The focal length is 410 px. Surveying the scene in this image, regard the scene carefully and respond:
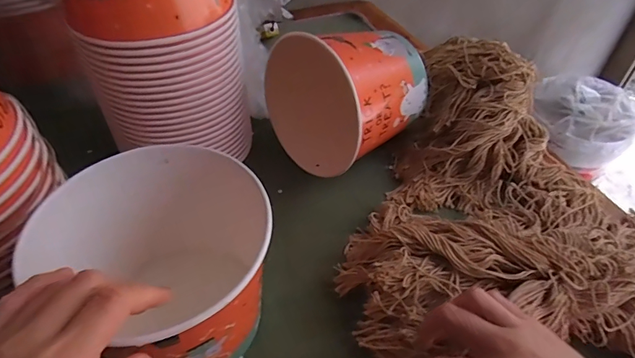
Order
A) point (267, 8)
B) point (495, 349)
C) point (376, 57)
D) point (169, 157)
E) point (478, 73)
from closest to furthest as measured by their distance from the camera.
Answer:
point (495, 349)
point (169, 157)
point (376, 57)
point (478, 73)
point (267, 8)

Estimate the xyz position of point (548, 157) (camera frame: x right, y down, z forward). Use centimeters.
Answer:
(29.3, -2.7, 52.1)

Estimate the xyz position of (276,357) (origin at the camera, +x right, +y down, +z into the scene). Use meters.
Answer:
(-0.035, 0.154, 0.355)

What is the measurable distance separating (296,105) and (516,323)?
0.329 metres

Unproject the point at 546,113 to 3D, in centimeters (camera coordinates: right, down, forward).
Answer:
(62.6, -18.0, 112.2)

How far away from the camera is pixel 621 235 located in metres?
0.414

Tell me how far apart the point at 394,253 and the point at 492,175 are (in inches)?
7.20

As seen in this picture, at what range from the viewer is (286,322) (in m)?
0.377

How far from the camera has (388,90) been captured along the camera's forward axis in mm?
439

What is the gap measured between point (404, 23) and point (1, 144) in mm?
906

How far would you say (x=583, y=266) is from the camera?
0.352 m

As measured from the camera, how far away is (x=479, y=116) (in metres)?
0.473

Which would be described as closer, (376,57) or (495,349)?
(495,349)

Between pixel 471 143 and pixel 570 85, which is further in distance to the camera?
pixel 570 85

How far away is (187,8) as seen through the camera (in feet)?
1.202

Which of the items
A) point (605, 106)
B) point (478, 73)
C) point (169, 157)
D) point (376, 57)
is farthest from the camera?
point (605, 106)

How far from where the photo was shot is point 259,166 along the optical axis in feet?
1.678

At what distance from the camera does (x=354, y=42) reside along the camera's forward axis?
0.438 m

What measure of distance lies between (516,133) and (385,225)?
7.73 inches

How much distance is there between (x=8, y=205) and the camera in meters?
0.326

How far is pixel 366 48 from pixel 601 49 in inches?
48.66

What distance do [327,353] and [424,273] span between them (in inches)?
4.32
